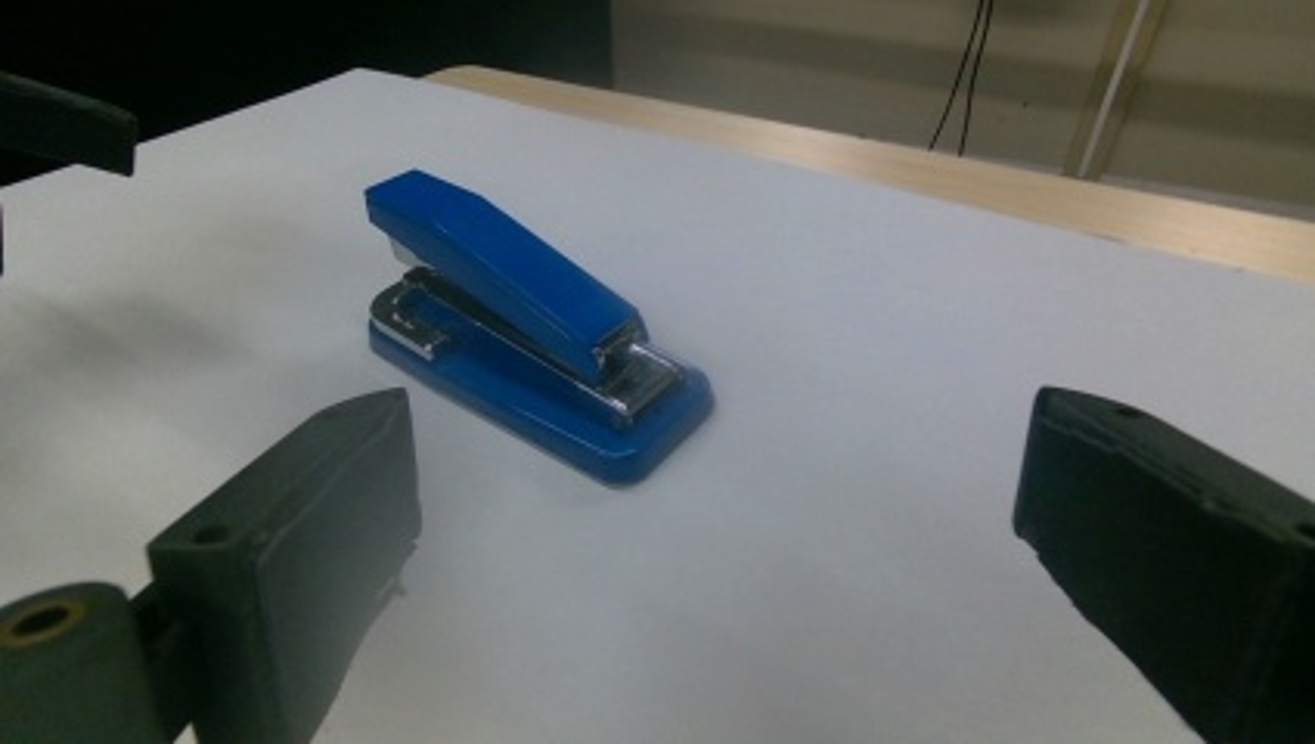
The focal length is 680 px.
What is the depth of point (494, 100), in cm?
46.4
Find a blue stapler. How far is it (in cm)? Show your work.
Location: (500, 323)
Edges: (468, 405), (566, 258)
Apparent span = sqrt((566 - 468)**2 + (405 - 258)**2) = 177 px
Physical span ~ 5.8 cm
Distance = focal length * physical span / apparent span = 680 * 5.8 / 177 = 22.3 cm
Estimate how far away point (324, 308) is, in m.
0.28
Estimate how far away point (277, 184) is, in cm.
38.4
